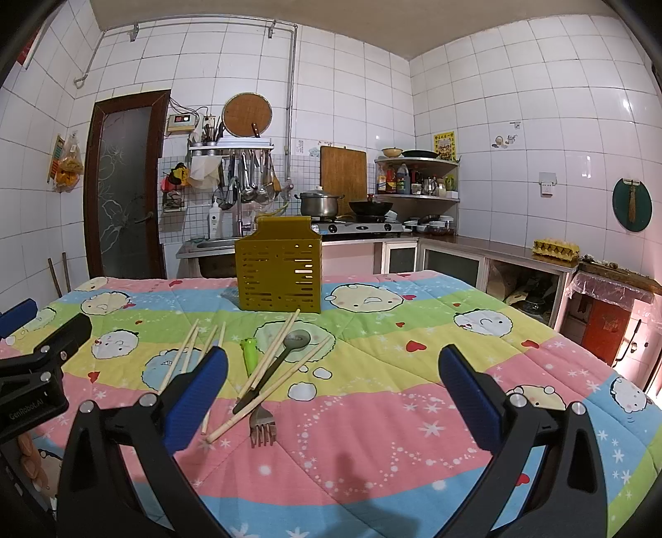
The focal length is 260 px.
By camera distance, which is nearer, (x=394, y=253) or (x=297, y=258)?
(x=297, y=258)

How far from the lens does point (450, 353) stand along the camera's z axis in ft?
0.321

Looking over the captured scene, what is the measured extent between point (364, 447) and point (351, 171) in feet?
6.799

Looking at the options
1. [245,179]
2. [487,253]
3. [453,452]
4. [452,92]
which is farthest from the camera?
[452,92]

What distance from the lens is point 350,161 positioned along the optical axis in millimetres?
1970

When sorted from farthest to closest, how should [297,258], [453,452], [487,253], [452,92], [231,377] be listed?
[452,92], [487,253], [297,258], [231,377], [453,452]

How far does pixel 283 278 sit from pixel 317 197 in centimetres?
118.0

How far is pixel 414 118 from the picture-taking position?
7.258ft

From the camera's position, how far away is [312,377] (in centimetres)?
26.2

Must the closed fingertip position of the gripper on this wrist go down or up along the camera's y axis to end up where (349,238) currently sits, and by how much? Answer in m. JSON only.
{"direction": "up", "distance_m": 0.231}

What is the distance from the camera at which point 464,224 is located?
6.400ft

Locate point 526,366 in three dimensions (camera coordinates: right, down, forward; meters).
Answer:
(0.236, 0.115, 0.227)

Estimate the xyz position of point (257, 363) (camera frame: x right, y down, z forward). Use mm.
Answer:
(-88, 110, 283)

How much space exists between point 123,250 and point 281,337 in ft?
5.682

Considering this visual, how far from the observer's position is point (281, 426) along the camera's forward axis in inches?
7.49

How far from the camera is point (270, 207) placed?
1.733m

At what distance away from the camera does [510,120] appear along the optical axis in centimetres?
133.3

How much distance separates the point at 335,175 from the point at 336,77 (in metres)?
0.942

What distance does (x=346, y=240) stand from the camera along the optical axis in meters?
1.452

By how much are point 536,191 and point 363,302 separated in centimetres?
175.5

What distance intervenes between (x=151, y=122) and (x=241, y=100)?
0.678m

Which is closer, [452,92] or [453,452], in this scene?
[453,452]

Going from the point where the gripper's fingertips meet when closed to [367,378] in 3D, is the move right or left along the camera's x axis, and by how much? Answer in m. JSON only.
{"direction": "right", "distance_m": 0.037}

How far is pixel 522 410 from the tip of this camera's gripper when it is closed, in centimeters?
9.6

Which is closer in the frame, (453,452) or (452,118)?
(453,452)

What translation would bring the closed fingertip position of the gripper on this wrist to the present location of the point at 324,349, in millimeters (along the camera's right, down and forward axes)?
(-11, 64, 189)

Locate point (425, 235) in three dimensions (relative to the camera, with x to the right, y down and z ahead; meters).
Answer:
(0.721, -0.277, 1.852)
